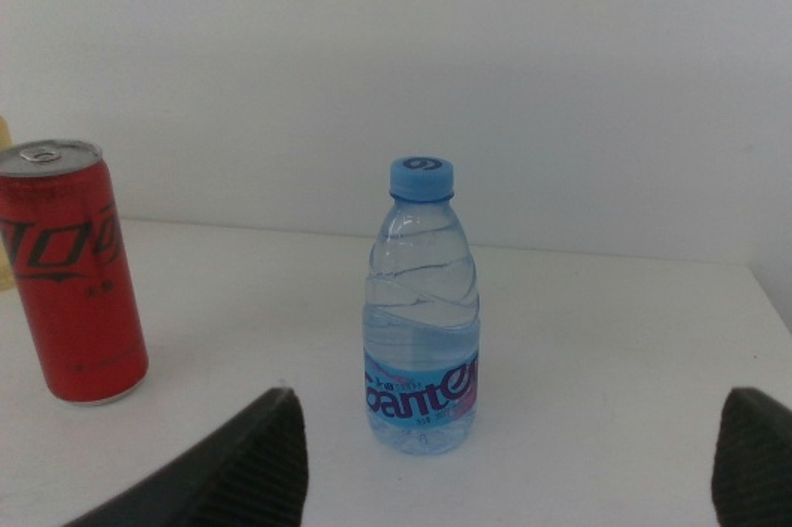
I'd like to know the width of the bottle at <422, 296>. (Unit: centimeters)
5.9 cm

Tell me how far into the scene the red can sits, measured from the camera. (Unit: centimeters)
35.7 cm

